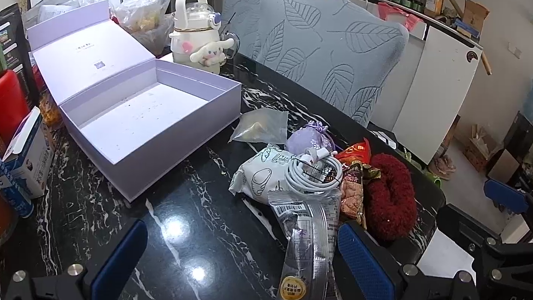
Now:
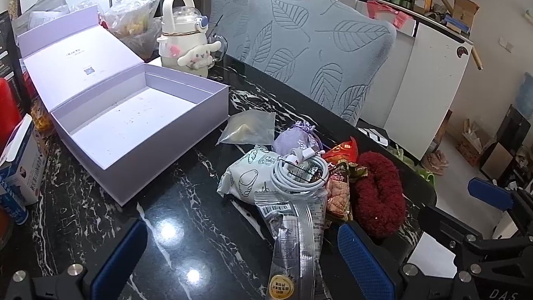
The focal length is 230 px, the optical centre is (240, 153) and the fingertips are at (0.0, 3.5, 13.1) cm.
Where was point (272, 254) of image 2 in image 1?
[284, 254]
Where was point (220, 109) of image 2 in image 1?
[231, 107]
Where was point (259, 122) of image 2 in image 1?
[271, 121]
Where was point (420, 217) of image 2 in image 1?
[439, 218]
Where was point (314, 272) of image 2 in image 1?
[326, 273]
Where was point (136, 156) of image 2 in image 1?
[145, 152]
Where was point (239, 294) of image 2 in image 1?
[248, 295]
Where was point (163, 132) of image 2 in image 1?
[174, 128]
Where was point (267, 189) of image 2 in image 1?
[281, 188]
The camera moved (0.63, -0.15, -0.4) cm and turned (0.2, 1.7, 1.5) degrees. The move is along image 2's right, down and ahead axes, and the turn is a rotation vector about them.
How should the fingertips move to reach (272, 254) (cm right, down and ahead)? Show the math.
Match in image 1: (284, 254)
Lens distortion: small
Corrected for the turn = (284, 254) rotated by (-0.2, -1.7, -1.5) degrees = (280, 253)
Disparity in x = 280 - 272 = 8 px, too small to triangulate
Depth by eye: about 20.7 cm
Right of the camera: about 3.2 cm
Down from the camera: about 9.8 cm
From the fingertips = (right, down, depth) - fingertips = (3.2, 9.8, 20.7) - (0.0, 3.5, 13.1) = (3.2, 6.3, 7.6) cm
Between the fingers? no
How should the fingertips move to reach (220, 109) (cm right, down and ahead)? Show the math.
Match in image 1: (231, 107)
Lens distortion: small
Corrected for the turn = (231, 107) rotated by (-0.2, -1.7, -1.5) degrees = (223, 108)
Disparity in x = 223 - 220 = 3 px, too small to triangulate
Depth by eye: about 34.3 cm
Right of the camera = (x - centre x) * depth / focal length = (220 - 240) * 34.3 / 230 = -3.0 cm
Down from the camera = (y - centre y) * depth / focal length = (109 - 153) * 34.3 / 230 = -6.6 cm
From the fingertips = (right, down, depth) - fingertips = (-3.0, -6.6, 34.3) - (0.0, 3.5, 13.1) = (-3.0, -10.1, 21.2) cm
Between the fingers? no
